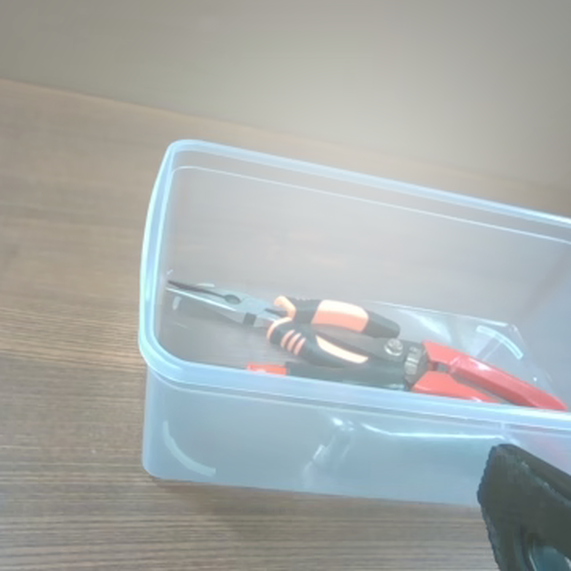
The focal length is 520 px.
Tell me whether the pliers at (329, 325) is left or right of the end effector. Right.
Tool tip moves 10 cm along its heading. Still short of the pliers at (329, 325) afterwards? Yep.
